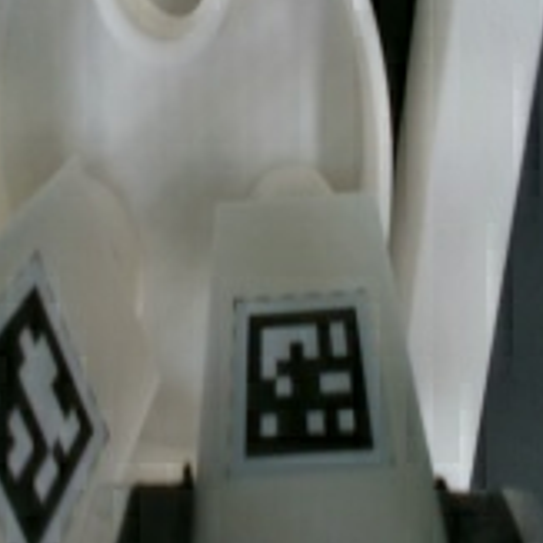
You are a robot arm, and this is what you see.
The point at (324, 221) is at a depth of 4 inches.
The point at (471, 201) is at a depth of 5 inches.
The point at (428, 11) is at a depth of 4 inches.
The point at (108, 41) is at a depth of 5 inches.
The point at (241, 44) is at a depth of 5 inches.
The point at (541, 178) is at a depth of 6 inches.
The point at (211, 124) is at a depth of 6 inches.
